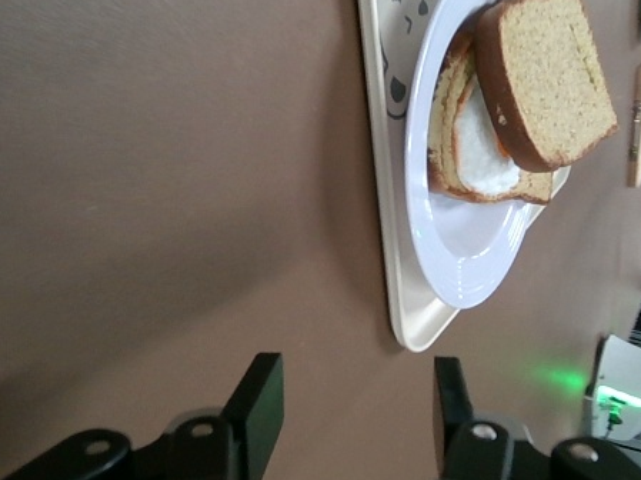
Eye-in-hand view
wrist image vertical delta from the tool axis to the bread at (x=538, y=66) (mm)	up 124
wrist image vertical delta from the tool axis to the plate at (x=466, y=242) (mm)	up 10
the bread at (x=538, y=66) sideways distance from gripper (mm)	right 99
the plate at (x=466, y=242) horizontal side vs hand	right
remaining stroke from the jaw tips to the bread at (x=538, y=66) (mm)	182
